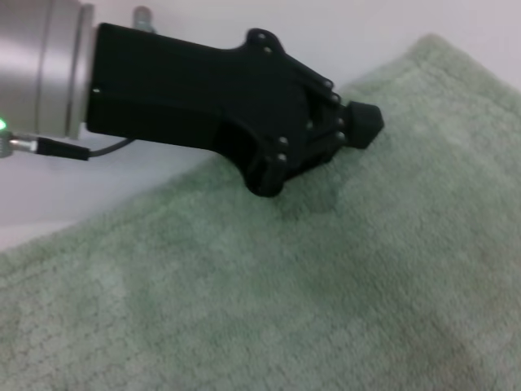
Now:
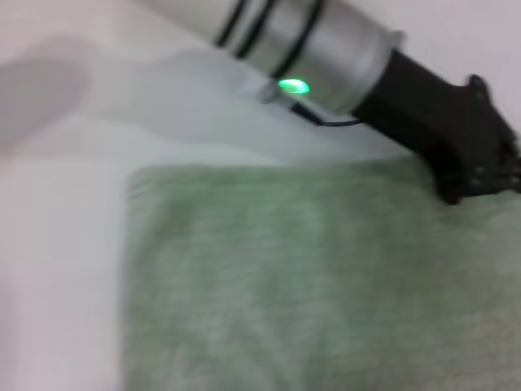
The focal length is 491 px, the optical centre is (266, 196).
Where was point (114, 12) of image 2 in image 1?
out of view
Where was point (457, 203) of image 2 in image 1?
[280, 192]
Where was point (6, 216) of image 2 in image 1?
out of view
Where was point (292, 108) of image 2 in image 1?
[38, 150]
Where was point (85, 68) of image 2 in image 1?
out of view
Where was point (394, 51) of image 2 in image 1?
[101, 27]
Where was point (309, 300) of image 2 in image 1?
out of view
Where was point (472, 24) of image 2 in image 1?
out of view
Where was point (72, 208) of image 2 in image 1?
out of view
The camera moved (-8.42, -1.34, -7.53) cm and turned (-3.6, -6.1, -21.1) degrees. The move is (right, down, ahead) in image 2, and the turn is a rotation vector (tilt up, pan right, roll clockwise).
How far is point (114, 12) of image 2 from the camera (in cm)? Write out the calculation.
In image 1: out of view, so can't triangulate
Depth by eye: about 38.6 cm
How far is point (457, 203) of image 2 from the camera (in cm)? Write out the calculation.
In image 1: (280, 192)
Lens distortion: small
With the camera's turn undone = (280, 192) rotated by (3.6, 6.1, 21.1) degrees = (338, 177)
Parallax in x = 338 - 457 = -119 px
Pixels from centre = 338 - 266 = 72 px
Depth = (focal length * move right - pixels from centre * move ahead) / parallax = (491 * (-8.42) - 72 * (-7.53)) / (-119) = (-4134.22 - (-542.16)) / (-119) = -3592.06 / (-119) = 30.2 cm
